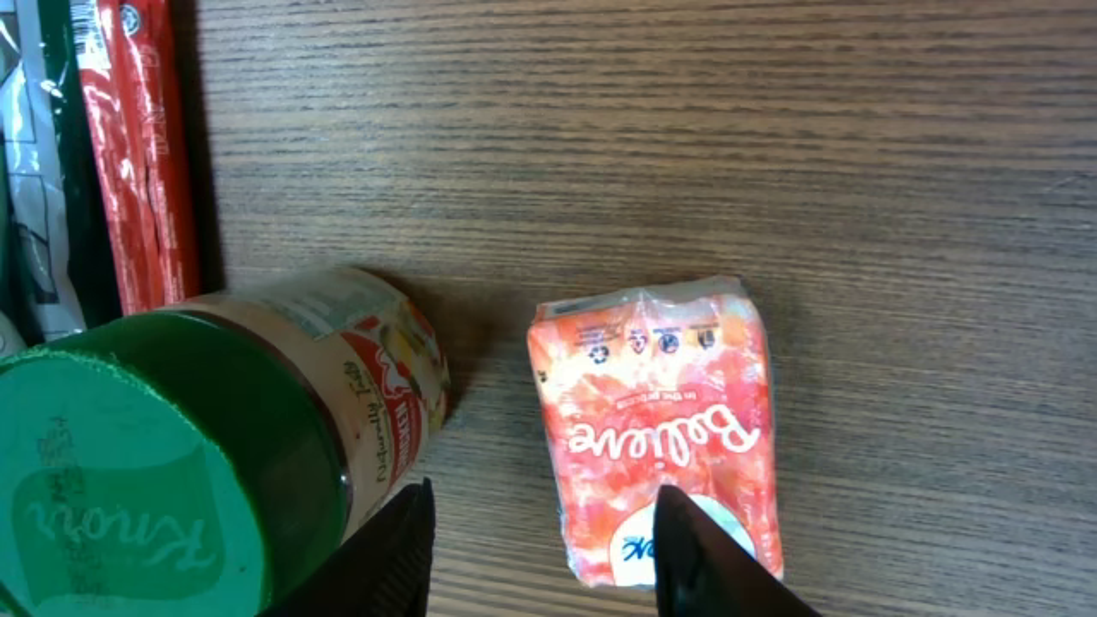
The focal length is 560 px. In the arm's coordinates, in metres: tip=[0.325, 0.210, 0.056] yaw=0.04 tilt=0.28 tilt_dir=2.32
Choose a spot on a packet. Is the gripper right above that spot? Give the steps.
Packet: pixel (648, 353)
Going straight down, the gripper lands at: (572, 420)
Error right in the image ≈ 0.017 m
Error up in the image ≈ 0.016 m
Image right, in the arm's axes = (cos(yaw), sin(yaw)) = (cos(0.04), sin(0.04)) = (0.999, 0.040)
Image up, in the arm's axes = (-sin(yaw), cos(yaw)) = (-0.040, 0.999)
Move = error right · image right + error up · image up = 0.017 · (0.999, 0.040) + 0.016 · (-0.040, 0.999) = (0.016, 0.017) m
New position = tip + move = (0.325, 0.210) + (0.016, 0.017) = (0.341, 0.227) m
Distance to move = √(0.016² + 0.017²) = 0.023 m
Lined up (within 0.02 m)? 0.023 ≥ 0.02, so no
